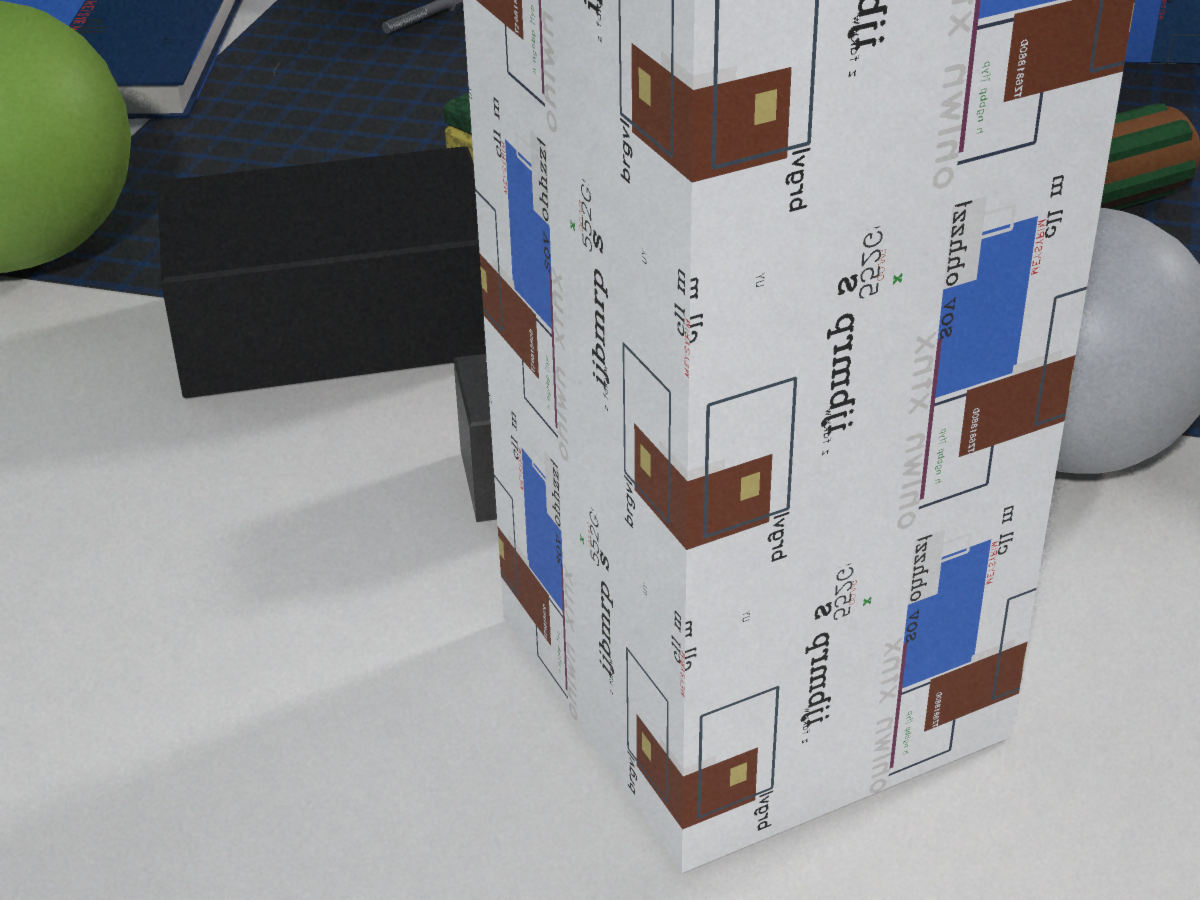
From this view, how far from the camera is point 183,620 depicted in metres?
0.357

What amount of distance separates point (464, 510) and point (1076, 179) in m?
0.169

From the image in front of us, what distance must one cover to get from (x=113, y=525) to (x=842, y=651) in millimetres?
172

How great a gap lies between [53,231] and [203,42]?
13.7cm

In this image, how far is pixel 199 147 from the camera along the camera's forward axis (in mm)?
526

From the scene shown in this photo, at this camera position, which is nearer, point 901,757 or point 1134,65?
point 901,757

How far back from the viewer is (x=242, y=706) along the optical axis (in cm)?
33.7

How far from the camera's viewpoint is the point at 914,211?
9.65 inches

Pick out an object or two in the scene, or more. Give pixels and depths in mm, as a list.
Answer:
- bolt [420, 14]: 595 mm

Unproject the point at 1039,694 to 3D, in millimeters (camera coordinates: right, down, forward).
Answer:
(83, 46, 336)

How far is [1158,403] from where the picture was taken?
1.176ft

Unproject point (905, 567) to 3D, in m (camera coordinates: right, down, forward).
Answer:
(0.049, 0.019, 0.286)

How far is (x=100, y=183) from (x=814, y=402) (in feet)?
0.842

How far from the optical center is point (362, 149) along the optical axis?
1.718 ft

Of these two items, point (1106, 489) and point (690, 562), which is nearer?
point (690, 562)

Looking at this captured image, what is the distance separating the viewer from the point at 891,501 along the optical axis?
275 mm

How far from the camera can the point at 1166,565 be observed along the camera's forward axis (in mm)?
366

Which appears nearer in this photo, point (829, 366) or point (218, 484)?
point (829, 366)
